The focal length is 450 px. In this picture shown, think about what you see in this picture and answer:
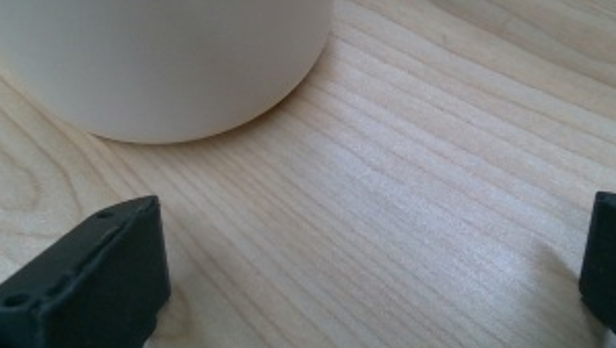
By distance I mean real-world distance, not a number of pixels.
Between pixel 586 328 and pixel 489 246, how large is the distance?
25 millimetres

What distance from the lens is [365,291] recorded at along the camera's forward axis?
0.096m

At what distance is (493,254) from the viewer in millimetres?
98

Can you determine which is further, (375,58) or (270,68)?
(375,58)

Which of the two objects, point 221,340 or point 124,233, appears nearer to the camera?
point 124,233

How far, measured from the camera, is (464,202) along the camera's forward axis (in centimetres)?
10.4

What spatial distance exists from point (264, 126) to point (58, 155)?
52 mm

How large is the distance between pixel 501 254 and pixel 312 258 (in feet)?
0.140

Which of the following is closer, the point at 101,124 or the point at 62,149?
the point at 101,124

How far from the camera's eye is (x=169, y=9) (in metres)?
0.069

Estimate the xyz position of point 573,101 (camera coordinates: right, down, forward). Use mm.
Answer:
(72, -19, 116)

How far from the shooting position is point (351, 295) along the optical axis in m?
0.096

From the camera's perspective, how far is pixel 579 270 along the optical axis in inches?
3.74

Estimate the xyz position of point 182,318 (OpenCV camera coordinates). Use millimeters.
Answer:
(-26, 30, 95)

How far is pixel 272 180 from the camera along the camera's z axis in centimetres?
11.0

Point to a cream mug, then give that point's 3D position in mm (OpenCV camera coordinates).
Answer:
[132,19], at (-26, -23, 69)

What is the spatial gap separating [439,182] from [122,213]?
0.070m

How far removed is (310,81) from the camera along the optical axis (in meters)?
0.124
